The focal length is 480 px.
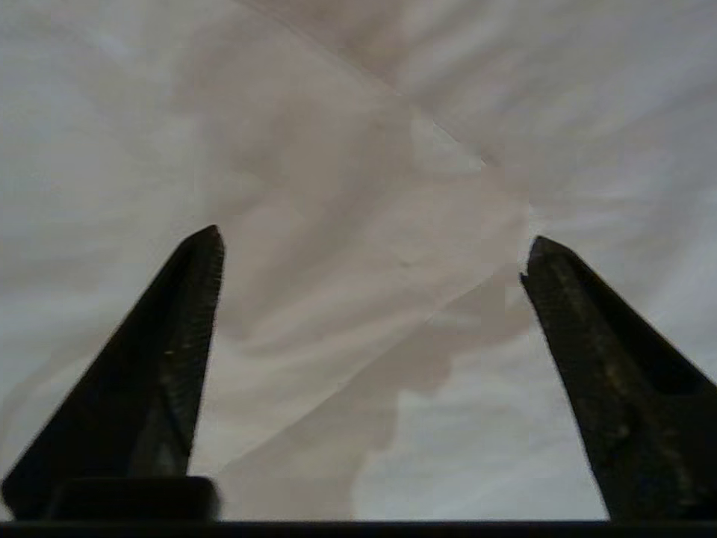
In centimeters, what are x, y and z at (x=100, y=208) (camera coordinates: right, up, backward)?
(-10.2, 2.4, -18.6)

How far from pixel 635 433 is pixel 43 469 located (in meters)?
0.090

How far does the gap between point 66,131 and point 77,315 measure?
0.073 m

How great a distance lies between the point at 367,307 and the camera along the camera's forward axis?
0.192 metres

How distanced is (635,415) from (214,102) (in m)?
0.166

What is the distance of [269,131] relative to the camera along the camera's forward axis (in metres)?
0.182

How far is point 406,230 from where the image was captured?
0.191m

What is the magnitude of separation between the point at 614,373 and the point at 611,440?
0.038 feet

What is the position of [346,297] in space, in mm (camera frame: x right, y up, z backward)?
(-5, -11, -190)

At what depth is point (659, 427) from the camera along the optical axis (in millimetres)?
75

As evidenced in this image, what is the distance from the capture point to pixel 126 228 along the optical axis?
0.612 feet

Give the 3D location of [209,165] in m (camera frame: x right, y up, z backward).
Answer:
(-0.058, 0.040, -0.184)

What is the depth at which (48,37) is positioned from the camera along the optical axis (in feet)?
0.578

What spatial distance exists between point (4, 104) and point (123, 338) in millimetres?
157

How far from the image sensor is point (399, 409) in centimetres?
20.1

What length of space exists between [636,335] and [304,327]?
125 mm

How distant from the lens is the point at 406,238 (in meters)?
0.192

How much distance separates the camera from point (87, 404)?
0.239ft
